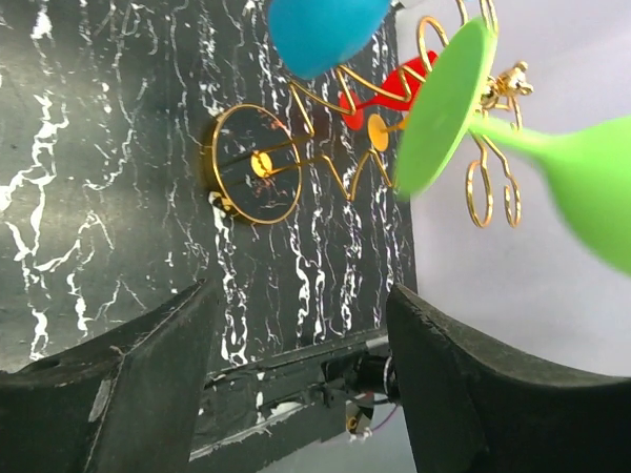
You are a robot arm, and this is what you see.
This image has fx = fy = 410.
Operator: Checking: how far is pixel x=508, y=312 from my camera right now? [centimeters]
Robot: Around 80.8 centimeters.
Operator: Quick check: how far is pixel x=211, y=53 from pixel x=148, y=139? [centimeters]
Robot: 15.7 centimeters or so.
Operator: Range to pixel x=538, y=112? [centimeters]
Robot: Depth: 78.7 centimeters.
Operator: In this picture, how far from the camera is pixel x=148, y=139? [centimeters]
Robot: Its depth is about 43.1 centimeters.
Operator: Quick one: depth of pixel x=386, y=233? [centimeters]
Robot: 81.1 centimeters, roughly.
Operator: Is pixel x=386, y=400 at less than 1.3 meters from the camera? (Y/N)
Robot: Y
